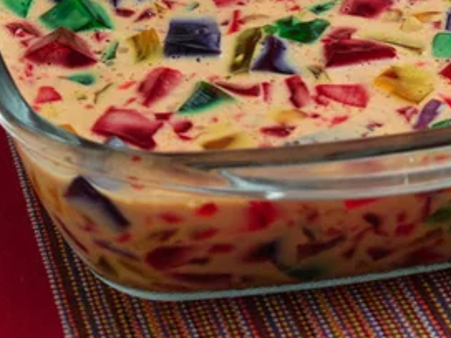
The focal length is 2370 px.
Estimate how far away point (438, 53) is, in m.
0.906
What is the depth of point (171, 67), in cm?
90.8
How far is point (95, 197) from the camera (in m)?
0.844
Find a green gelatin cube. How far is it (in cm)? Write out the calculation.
Pixel: (77, 15)
Edges: (40, 15), (108, 15)
Apparent size = 108 − 40 = 68 px
Actual size ≈ 2.7 cm
Depth = focal length × actual size ÷ apparent size = 2370 × 2.7 ÷ 68 = 94.1 cm
